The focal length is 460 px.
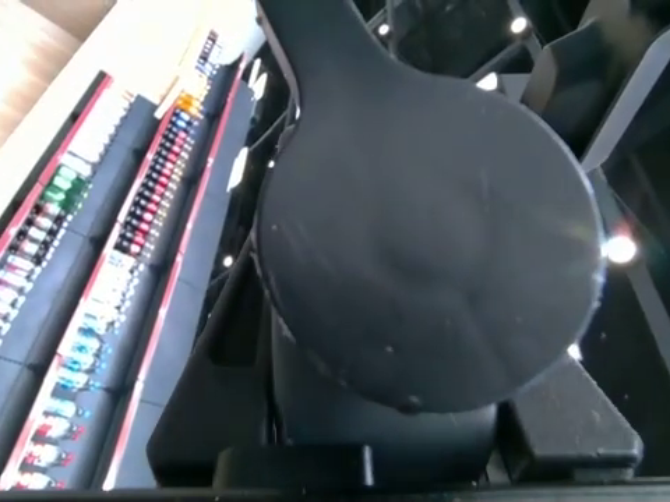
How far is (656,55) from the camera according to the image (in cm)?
19.0

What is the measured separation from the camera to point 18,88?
2.831 ft

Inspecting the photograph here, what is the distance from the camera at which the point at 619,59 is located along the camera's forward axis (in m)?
0.202

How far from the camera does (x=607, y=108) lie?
206 millimetres

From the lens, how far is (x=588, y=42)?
0.212m
